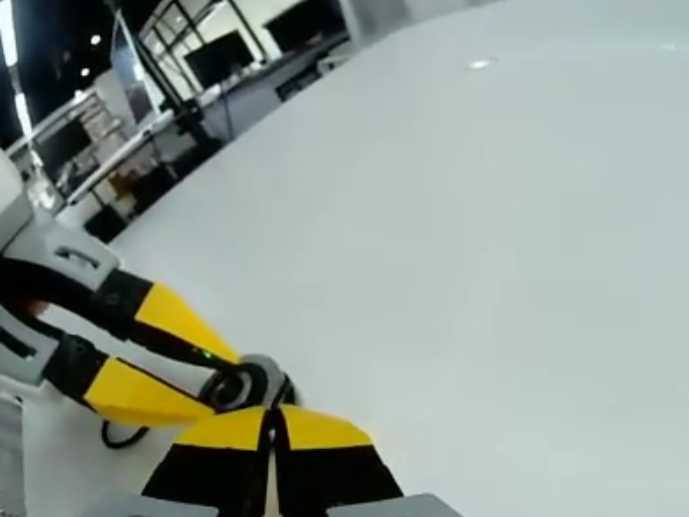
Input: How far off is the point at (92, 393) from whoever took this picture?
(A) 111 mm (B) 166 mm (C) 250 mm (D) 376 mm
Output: A
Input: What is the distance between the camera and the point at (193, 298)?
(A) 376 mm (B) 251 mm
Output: B
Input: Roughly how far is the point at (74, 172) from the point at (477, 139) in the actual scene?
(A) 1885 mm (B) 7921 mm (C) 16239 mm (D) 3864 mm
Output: D
